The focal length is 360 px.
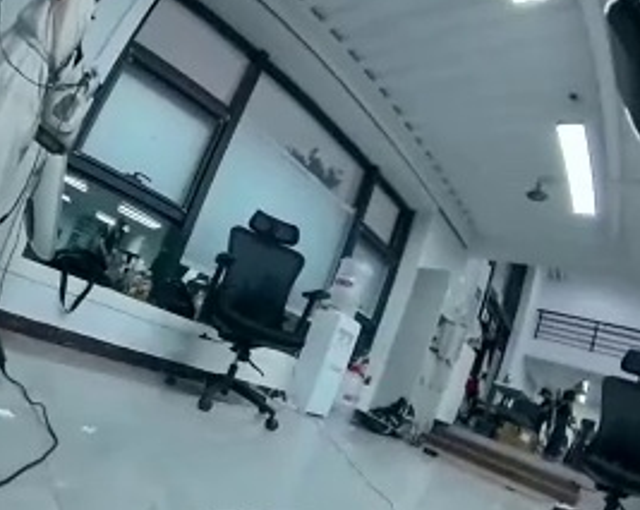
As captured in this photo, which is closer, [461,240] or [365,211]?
[365,211]

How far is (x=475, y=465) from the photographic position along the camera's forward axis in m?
3.51

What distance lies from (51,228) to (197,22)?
2.21 meters

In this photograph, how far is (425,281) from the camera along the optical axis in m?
4.31

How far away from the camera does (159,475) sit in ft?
2.34

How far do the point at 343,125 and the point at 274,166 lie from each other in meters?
0.97

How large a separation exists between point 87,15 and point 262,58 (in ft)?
6.53

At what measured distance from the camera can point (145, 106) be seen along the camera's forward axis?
2317 millimetres

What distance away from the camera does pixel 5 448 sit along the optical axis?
0.49m

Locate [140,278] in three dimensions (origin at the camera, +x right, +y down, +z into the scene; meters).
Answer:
(-1.140, 0.122, 2.120)

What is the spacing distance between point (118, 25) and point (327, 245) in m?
2.59

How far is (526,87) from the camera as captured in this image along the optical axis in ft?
9.29

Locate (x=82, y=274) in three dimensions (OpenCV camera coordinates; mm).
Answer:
(-1307, 60, 1736)

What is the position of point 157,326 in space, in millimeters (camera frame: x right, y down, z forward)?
(-1011, 428, 2056)

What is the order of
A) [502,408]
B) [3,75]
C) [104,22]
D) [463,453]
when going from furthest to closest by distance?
1. [502,408]
2. [463,453]
3. [104,22]
4. [3,75]

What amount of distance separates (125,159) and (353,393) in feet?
9.20

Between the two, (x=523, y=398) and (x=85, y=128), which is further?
(x=523, y=398)

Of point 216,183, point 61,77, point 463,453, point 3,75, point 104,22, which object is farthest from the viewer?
point 463,453

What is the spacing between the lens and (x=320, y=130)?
363.5cm

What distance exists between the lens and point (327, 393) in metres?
2.85

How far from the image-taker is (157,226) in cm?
239.4

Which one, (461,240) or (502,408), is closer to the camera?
(502,408)

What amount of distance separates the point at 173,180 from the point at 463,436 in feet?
13.83
